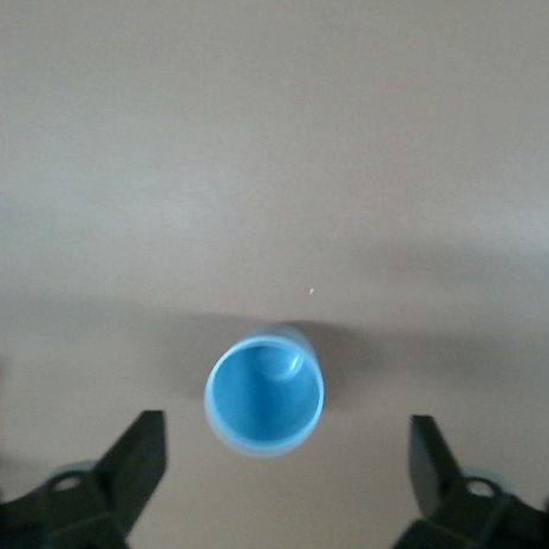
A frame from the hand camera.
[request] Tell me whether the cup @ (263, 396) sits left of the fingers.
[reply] yes
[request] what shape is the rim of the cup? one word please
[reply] round
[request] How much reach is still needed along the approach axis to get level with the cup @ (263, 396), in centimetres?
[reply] 22.1
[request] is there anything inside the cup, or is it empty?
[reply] it looks empty
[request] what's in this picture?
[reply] a blue cup stands on a plain greyish surface, with two black gripper fingers reaching in from the bottom corners.
